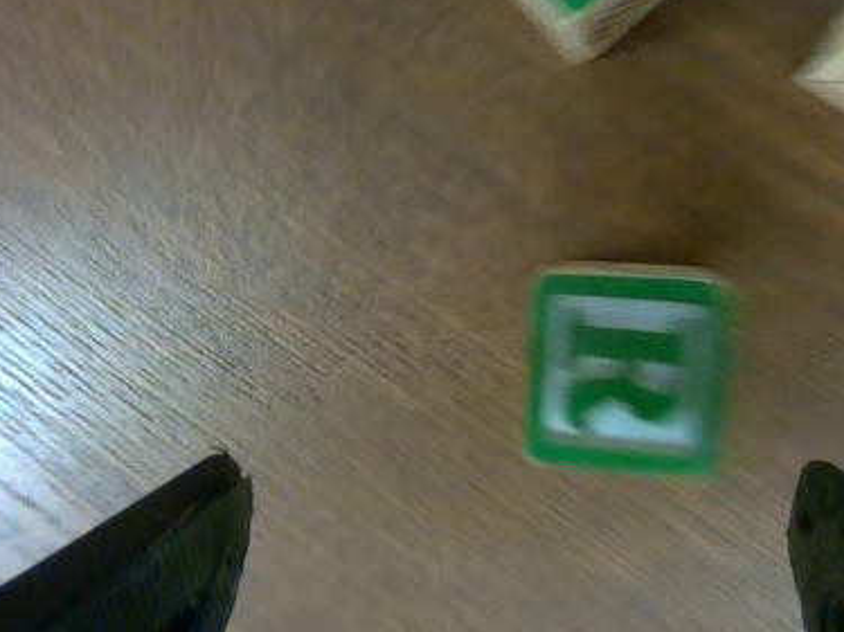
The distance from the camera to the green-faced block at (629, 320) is 10.9 centimetres.
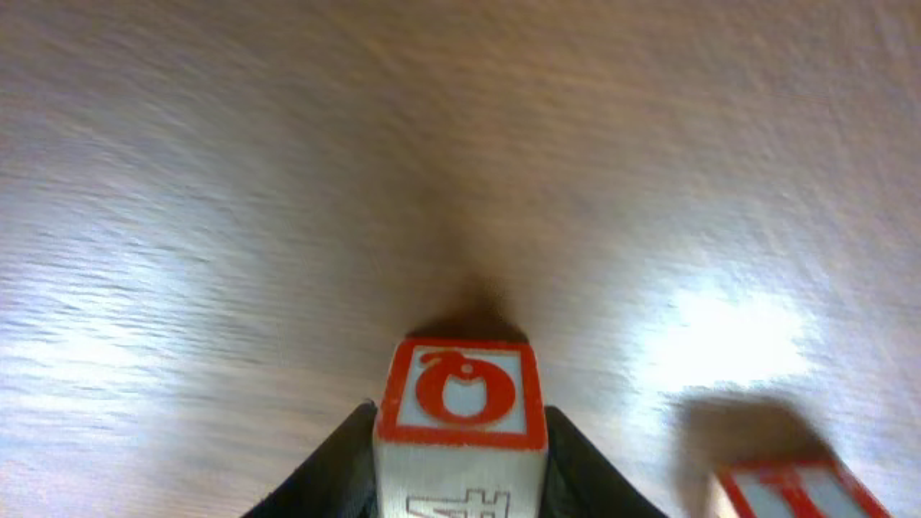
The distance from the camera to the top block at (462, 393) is 8.5 centimetres.
